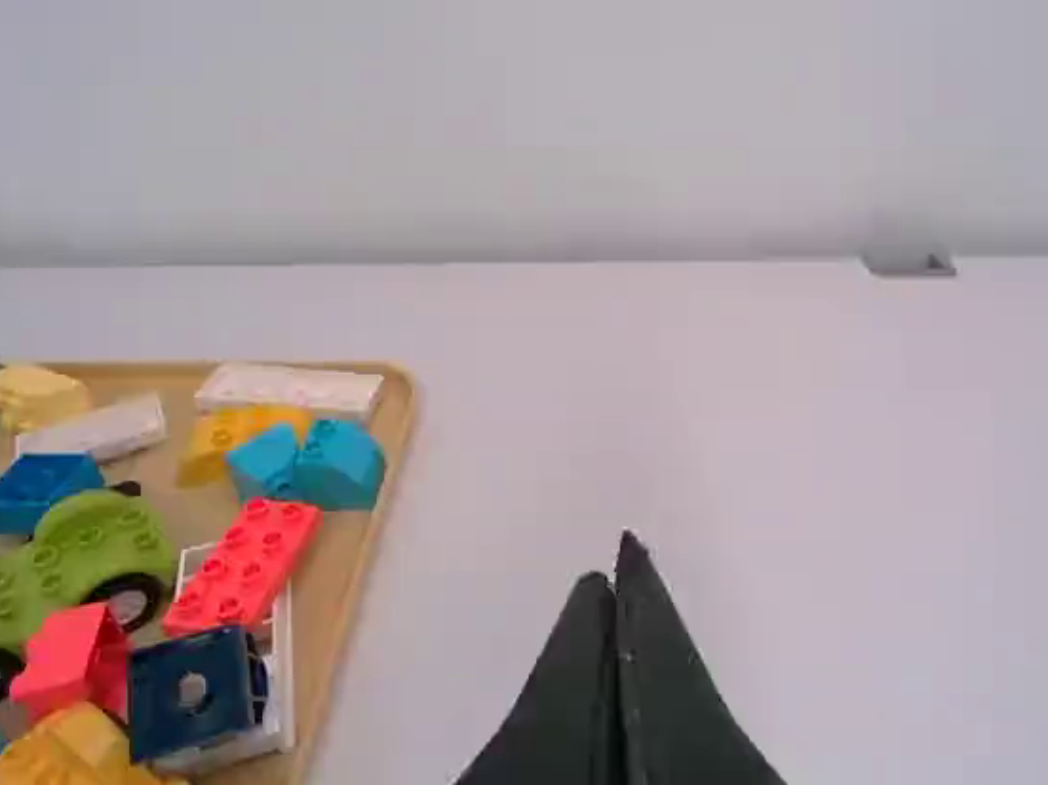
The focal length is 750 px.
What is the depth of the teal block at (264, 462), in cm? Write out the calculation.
True size ≈ 3.0 cm
Edges: (229, 464), (295, 461)
Apparent size = sqrt((295 - 229)^2 + (464 - 461)^2) = 66 px
Distance = focal length * true size / apparent size = 750 * 3.0 / 66 = 34.1 cm
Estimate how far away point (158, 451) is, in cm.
38.0
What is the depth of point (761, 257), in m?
0.60
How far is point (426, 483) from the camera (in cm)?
36.9
